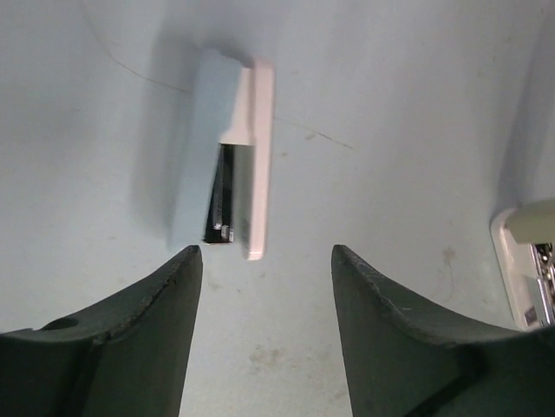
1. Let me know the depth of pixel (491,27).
246 mm.
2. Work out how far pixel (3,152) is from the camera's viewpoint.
176 mm.
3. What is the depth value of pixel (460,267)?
274 mm.
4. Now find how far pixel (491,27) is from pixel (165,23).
208 mm.
